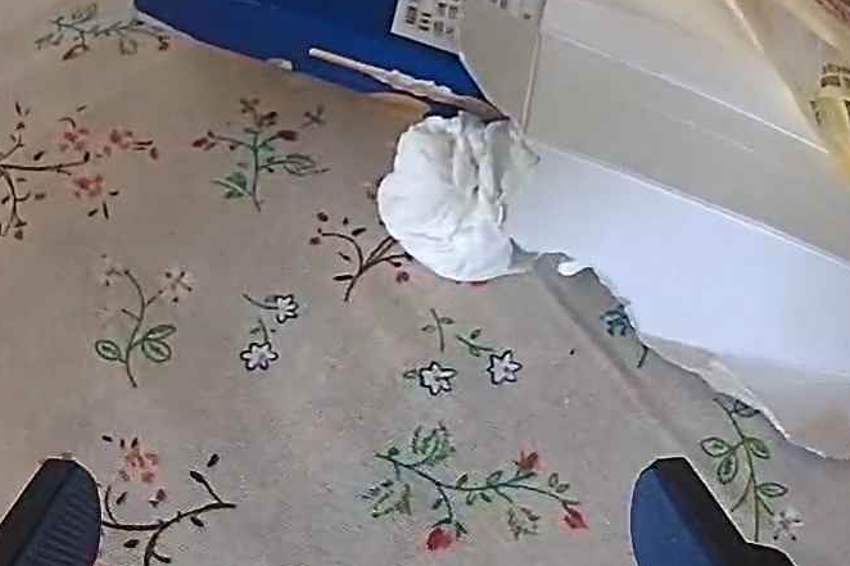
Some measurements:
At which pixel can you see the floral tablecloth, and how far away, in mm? (164, 365), 204 mm
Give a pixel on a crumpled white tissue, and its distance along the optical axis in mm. (456, 198), 200 mm
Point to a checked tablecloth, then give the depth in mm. No checked tablecloth in view, so I can't say.
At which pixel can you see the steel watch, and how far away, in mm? I can't find the steel watch in this picture.
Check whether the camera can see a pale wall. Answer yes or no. No.
